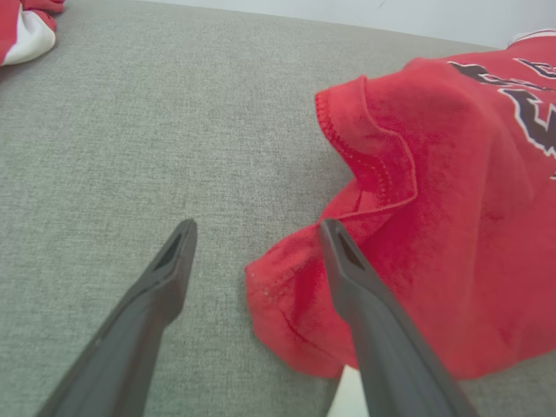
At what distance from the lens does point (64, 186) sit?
138 mm

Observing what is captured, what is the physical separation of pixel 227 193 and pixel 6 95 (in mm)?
156

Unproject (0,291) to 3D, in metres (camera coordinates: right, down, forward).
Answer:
(-0.109, 0.033, 0.107)

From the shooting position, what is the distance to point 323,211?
140mm

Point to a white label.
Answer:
(350,403)

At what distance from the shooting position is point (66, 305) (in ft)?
0.360

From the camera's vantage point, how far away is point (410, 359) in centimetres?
6.2

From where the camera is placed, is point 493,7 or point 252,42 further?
point 493,7

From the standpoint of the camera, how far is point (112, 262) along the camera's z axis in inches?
4.81

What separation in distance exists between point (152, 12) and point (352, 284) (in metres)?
0.339

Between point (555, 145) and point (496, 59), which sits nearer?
point (555, 145)

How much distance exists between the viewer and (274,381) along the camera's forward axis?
0.361 feet

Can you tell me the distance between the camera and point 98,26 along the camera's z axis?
0.257 meters

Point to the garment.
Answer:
(482, 232)

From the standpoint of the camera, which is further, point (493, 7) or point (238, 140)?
point (493, 7)

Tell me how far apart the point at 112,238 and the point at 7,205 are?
0.053 m

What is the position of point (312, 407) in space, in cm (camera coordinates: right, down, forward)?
(1.3, 7.3, 10.8)

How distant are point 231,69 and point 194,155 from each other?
0.096 metres

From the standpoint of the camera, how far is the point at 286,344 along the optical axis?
11.4cm
